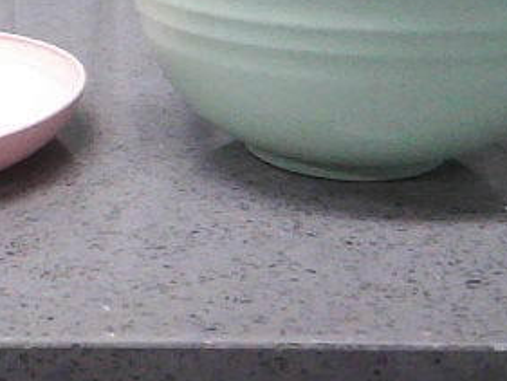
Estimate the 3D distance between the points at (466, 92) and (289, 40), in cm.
6.1
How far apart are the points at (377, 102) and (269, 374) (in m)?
0.101
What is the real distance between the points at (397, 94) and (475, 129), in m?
0.039
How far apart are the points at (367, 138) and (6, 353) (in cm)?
14.5
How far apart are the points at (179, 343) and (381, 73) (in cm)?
11.1
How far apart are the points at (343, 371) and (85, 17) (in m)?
0.653
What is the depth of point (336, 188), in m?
0.351
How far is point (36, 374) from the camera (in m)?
0.254
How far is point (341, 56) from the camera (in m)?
0.285
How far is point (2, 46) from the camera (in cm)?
46.1
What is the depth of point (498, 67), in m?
0.289
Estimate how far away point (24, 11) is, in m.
0.851
